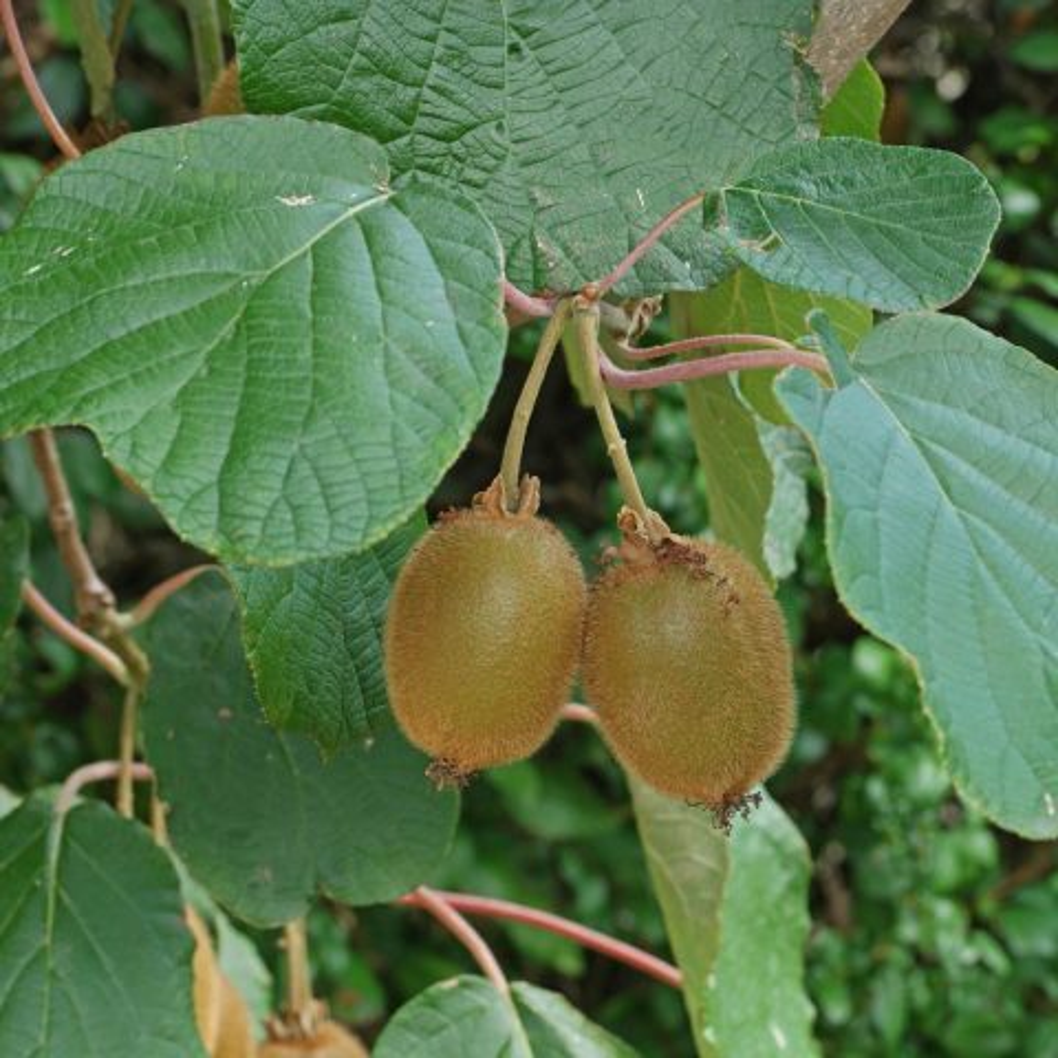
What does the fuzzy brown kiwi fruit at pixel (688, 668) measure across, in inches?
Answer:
1.7 inches
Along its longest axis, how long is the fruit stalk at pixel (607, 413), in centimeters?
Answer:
5.4 centimeters
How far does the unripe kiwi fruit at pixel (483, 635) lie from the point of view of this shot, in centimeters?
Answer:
58.1 centimeters
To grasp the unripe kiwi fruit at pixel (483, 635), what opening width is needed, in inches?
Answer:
1.6 inches
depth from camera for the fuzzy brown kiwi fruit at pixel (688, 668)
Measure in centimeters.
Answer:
58.7 centimeters
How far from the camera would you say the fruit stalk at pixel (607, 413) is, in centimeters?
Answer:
60.3 centimeters
